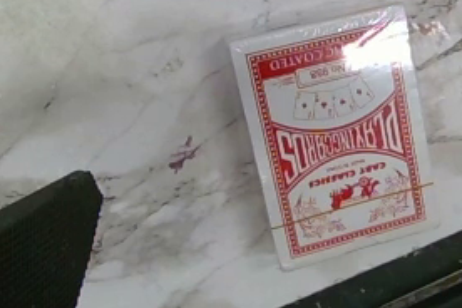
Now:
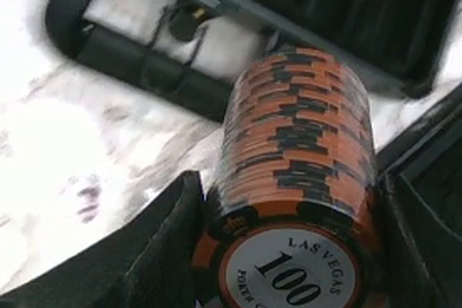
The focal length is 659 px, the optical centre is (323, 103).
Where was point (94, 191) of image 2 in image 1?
out of view
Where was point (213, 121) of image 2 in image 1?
out of view
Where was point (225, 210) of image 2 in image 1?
on the gripper
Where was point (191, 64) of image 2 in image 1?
out of view
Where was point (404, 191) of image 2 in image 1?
on the gripper
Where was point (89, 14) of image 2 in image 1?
out of view
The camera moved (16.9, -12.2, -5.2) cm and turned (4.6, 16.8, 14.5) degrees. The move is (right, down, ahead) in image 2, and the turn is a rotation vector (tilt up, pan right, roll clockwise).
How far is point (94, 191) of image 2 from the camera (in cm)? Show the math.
In image 1: out of view, so can't triangulate
Estimated depth ≈ 36.4 cm
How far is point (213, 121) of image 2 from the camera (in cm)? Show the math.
In image 1: out of view, so can't triangulate
Estimated depth ≈ 40.0 cm
